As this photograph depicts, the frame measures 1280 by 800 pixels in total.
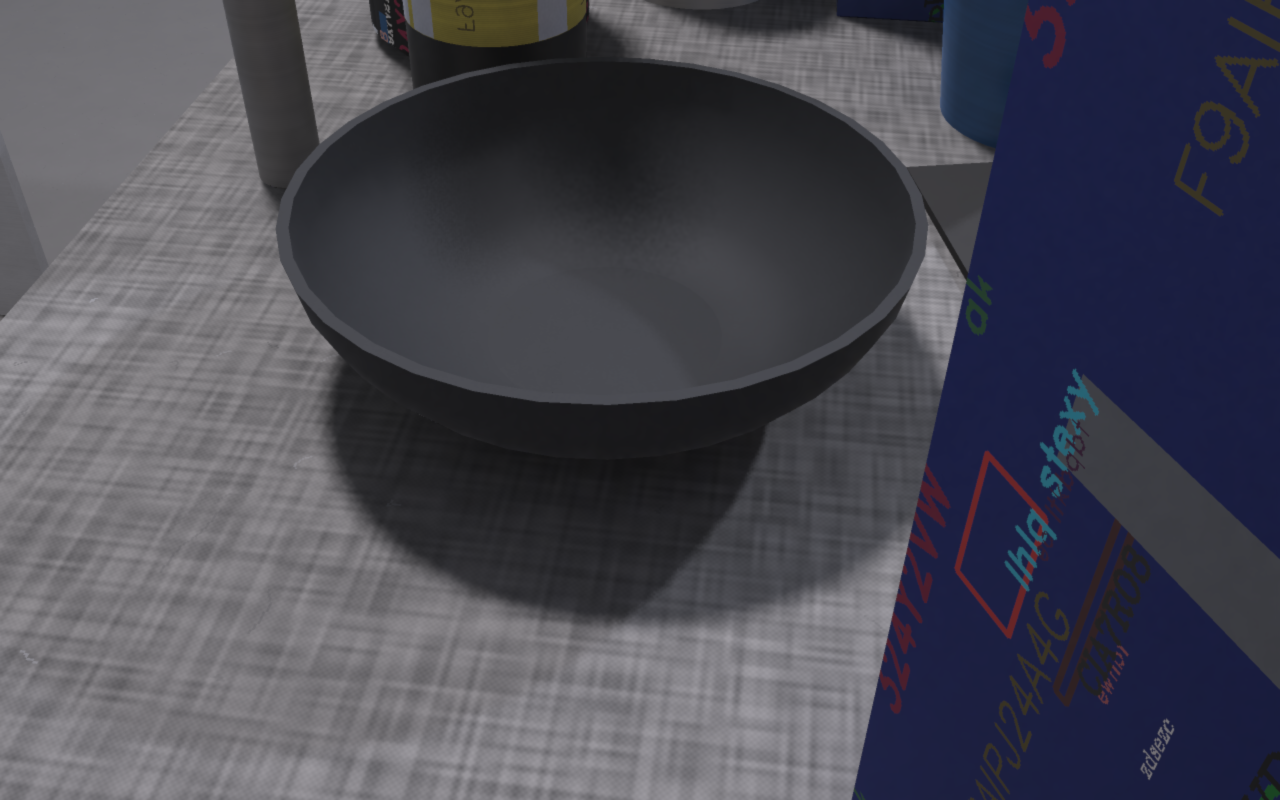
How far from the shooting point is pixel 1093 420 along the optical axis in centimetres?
13.1

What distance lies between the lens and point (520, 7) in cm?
38.3

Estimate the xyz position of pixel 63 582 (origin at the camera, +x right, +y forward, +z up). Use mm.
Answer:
(-126, 272, -40)

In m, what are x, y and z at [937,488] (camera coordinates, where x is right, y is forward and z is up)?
(0.040, 0.165, -0.012)

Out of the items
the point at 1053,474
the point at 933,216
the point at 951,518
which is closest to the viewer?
the point at 1053,474

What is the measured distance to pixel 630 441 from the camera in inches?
10.29

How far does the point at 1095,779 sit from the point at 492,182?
0.27m

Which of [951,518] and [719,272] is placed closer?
[951,518]

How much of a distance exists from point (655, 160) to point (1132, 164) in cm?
26.5

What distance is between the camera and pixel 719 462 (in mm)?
304

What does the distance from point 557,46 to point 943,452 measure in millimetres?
274

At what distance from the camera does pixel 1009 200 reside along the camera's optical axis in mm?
136

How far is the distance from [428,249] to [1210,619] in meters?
0.26

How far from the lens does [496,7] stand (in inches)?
15.00

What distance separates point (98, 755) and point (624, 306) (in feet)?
0.57

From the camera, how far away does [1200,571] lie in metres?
0.12

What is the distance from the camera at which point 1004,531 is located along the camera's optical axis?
0.500 feet

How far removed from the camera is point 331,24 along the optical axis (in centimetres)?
49.6

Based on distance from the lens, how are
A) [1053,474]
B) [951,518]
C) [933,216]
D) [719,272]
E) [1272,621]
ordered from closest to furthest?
[1272,621], [1053,474], [951,518], [719,272], [933,216]

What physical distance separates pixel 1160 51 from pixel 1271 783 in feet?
0.23

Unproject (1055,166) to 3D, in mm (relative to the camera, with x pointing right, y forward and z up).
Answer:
(43, 127, 24)

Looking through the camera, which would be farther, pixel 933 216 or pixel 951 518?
pixel 933 216
